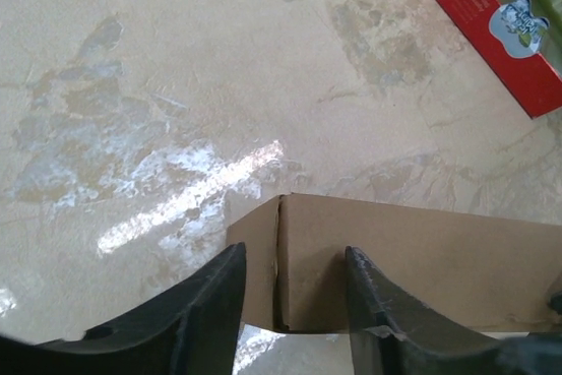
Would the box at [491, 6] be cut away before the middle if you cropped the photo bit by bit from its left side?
no

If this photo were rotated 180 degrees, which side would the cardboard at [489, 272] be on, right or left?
left

